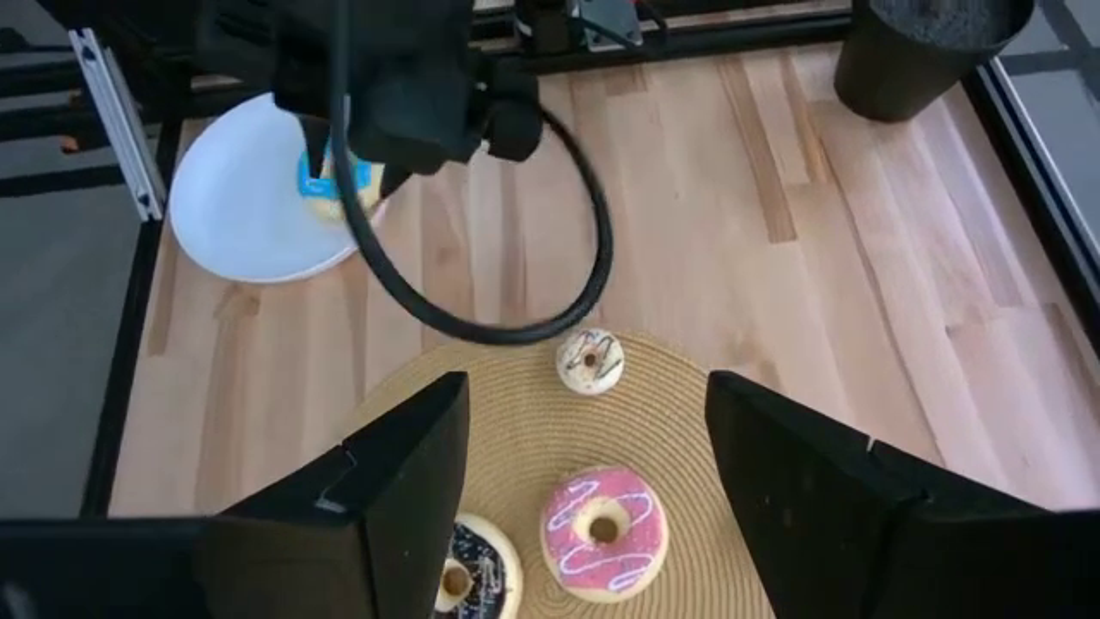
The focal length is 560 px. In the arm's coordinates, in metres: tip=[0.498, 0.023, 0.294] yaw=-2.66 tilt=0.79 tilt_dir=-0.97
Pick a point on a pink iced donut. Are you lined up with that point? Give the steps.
Pink iced donut: pixel (600, 528)
Spot straight below the gripper: (612, 511)
Gap right in the picture ≈ -0.008 m
Gap up in the picture ≈ -0.009 m
Picture right, in the arm's axes = (cos(yaw), sin(yaw)) = (cos(-2.66), sin(-2.66)) = (-0.886, -0.463)
Picture up, in the arm's axes = (-sin(yaw), cos(yaw)) = (0.463, -0.886)
Move = gap right * picture right + gap up * picture up = -0.008 * (-0.886, -0.463) + (-0.009) * (0.463, -0.886) = (0.003, 0.012) m
Target = tip + move = (0.498, 0.023) + (0.003, 0.012) = (0.501, 0.035) m
Length of the move = sqrt(0.003^2 + 0.012^2) = 0.012 m
Lined up (within 0.02 m)? 0.012 < 0.02, so yes
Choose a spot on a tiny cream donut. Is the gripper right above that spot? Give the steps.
Tiny cream donut: pixel (590, 360)
Spot straight below the gripper: (612, 511)
Gap right in the picture ≈ -0.012 m
Gap up in the picture ≈ 0.106 m
Picture right, in the arm's axes = (cos(yaw), sin(yaw)) = (cos(-2.66), sin(-2.66)) = (-0.886, -0.463)
Picture up, in the arm's axes = (-sin(yaw), cos(yaw)) = (0.463, -0.886)
Move = gap right * picture right + gap up * picture up = -0.012 * (-0.886, -0.463) + 0.106 * (0.463, -0.886) = (0.060, -0.088) m
Target = tip + move = (0.498, 0.023) + (0.060, -0.088) = (0.558, -0.065) m
Length of the move = sqrt(0.060^2 + (-0.088)^2) = 0.107 m
Lined up (within 0.02 m)? 0.107 >= 0.02, so no
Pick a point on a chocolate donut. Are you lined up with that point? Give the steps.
Chocolate donut: pixel (459, 576)
Spot straight below the gripper: (612, 511)
Gap right in the picture ≈ -0.097 m
Gap up in the picture ≈ -0.039 m
Picture right, in the arm's axes = (cos(yaw), sin(yaw)) = (cos(-2.66), sin(-2.66)) = (-0.886, -0.463)
Picture up, in the arm's axes = (-sin(yaw), cos(yaw)) = (0.463, -0.886)
Move = gap right * picture right + gap up * picture up = -0.097 * (-0.886, -0.463) + (-0.039) * (0.463, -0.886) = (0.068, 0.079) m
Target = tip + move = (0.498, 0.023) + (0.068, 0.079) = (0.566, 0.102) m
Length of the move = sqrt(0.068^2 + 0.079^2) = 0.104 m
Lined up (within 0.02 m)? 0.104 >= 0.02, so no
